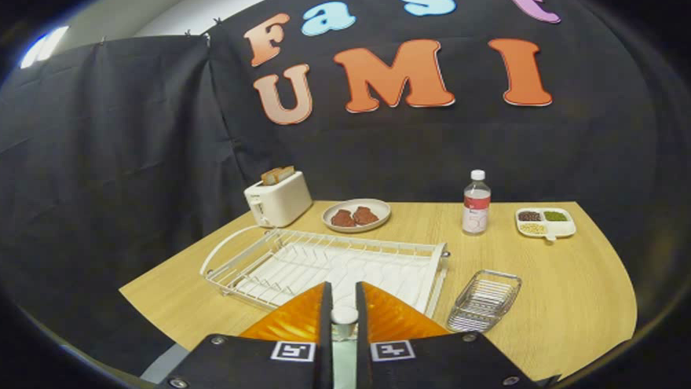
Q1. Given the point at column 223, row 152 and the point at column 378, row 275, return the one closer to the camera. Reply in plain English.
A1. I'd say the point at column 378, row 275.

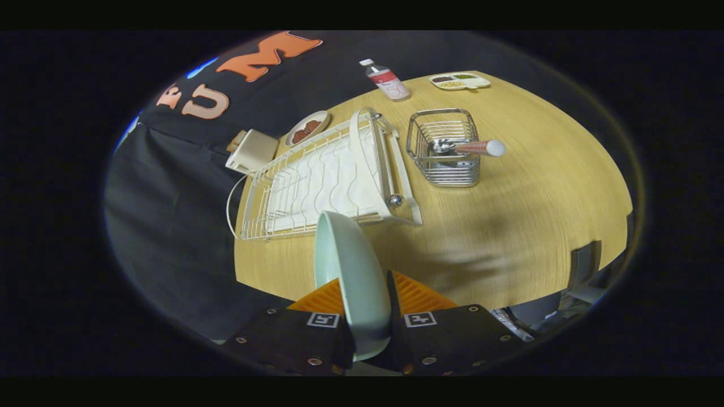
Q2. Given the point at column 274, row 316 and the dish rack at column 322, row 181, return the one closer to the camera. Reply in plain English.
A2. I'd say the point at column 274, row 316.

